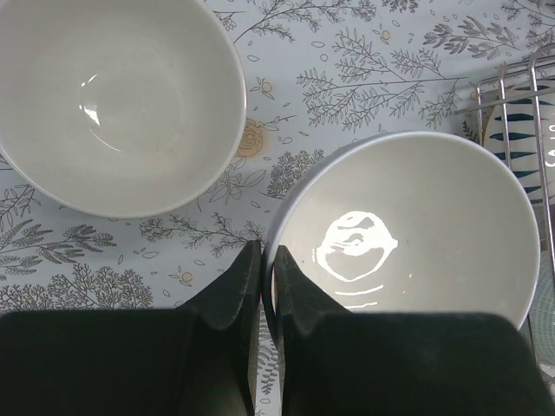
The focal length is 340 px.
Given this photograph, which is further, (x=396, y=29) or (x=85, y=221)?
(x=396, y=29)

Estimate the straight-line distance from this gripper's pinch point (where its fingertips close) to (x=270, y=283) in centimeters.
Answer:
2.2

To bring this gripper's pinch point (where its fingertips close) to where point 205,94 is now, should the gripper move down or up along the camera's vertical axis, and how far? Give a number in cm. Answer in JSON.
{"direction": "up", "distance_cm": 8.3}

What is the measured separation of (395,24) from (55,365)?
0.335m

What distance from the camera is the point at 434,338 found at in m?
0.032

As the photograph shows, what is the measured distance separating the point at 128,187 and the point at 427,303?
6.78 inches

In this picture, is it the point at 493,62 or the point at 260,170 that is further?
the point at 493,62

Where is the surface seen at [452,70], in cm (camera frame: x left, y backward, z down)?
(-16.6, -30.8, -12.9)

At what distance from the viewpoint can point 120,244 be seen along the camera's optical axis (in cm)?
24.3

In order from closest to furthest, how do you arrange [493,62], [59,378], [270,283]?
1. [59,378]
2. [270,283]
3. [493,62]

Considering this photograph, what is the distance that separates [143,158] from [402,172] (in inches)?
5.76

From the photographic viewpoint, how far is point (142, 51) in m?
0.183

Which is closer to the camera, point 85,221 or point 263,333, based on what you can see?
point 85,221

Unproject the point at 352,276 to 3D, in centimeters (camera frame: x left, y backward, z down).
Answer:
(-4.4, -18.4, 3.5)

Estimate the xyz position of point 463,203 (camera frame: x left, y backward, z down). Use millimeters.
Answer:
(-89, -155, -4)

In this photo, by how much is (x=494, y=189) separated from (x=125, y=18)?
0.619ft

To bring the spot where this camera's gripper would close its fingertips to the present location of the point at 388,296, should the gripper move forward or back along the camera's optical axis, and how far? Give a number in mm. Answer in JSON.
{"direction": "forward", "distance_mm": 35}

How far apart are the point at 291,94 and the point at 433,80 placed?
13.6 centimetres

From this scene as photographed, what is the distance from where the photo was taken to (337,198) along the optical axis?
173mm

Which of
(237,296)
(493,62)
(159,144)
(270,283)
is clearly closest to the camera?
(237,296)

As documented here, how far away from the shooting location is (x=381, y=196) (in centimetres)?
17.3

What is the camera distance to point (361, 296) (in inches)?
7.23

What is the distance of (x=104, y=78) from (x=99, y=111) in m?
0.019

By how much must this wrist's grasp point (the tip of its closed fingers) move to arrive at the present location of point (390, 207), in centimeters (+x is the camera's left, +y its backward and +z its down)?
(-6.4, -2.7, -2.0)

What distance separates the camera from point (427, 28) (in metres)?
0.297

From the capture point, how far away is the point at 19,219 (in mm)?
225

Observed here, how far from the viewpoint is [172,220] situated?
252mm
